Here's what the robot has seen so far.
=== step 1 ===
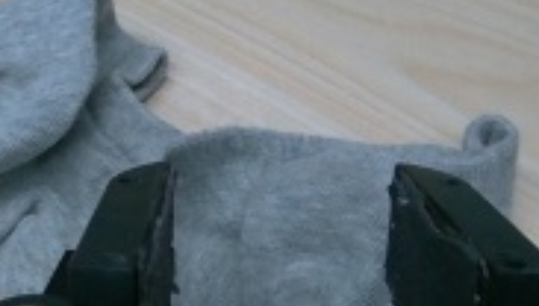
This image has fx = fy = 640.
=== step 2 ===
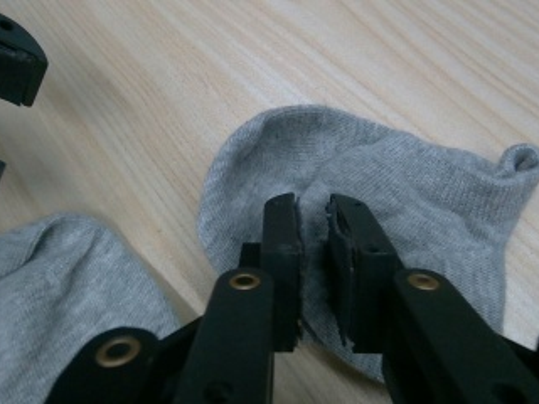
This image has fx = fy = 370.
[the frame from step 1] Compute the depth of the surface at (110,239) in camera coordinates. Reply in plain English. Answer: The camera is 7.5 centimeters from the surface at (110,239).
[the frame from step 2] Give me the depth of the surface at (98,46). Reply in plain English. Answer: The surface at (98,46) sits about 15.0 centimeters away.
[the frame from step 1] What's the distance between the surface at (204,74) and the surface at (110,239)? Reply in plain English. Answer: About 12.8 centimeters, straight-line.
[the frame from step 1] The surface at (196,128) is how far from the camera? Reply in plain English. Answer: The surface at (196,128) sits about 18.5 centimeters away.
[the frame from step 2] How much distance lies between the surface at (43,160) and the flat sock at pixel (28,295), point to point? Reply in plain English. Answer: Around 4.9 centimeters.
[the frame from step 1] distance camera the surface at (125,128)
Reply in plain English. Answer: 16.8 centimeters from the camera.
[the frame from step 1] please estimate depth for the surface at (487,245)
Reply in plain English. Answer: About 7.6 centimeters.
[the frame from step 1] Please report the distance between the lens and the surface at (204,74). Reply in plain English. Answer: 19.8 centimeters.
